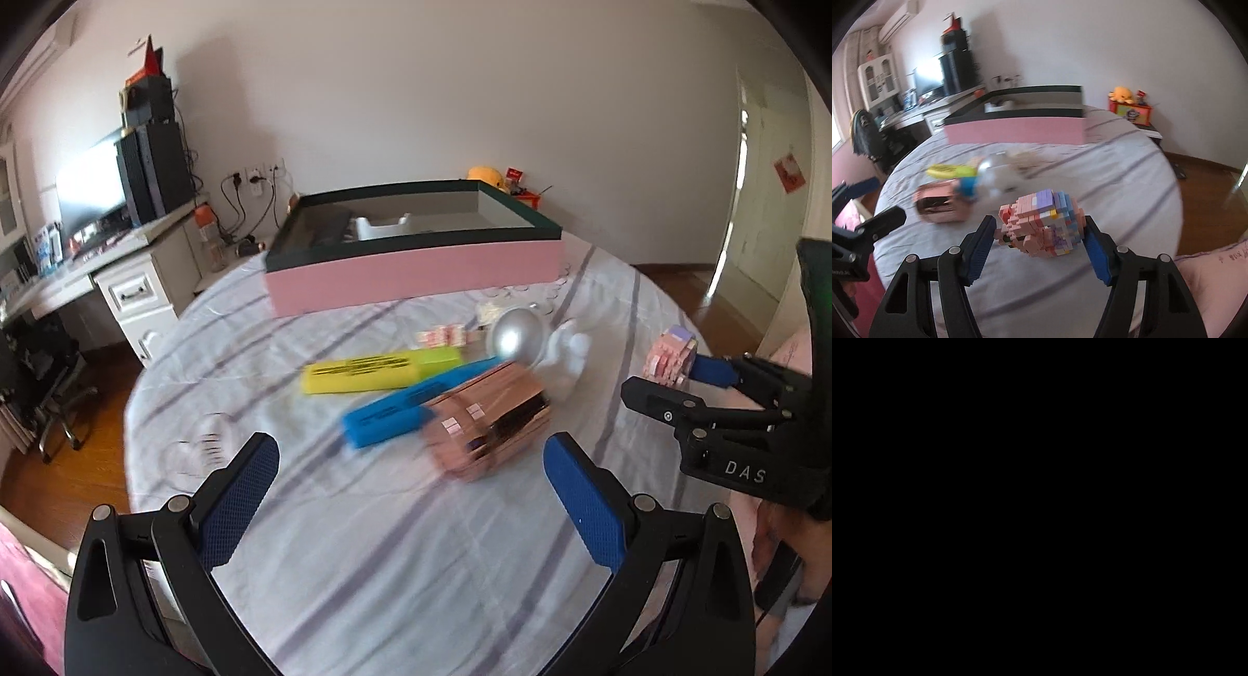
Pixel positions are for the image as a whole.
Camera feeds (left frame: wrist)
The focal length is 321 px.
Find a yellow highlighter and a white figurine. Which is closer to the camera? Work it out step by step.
Yellow highlighter: pixel (379, 370), depth ≈ 19.9 cm
White figurine: pixel (569, 356), depth ≈ 16.5 cm
Compare the depths: 16.5 < 19.9
Closer to the camera: white figurine
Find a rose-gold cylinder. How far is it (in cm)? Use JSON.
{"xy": [486, 418], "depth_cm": 13.3}
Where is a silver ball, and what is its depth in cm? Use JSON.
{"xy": [517, 339], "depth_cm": 18.9}
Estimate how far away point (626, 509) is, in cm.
5.9
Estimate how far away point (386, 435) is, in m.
0.17
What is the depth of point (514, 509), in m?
0.13
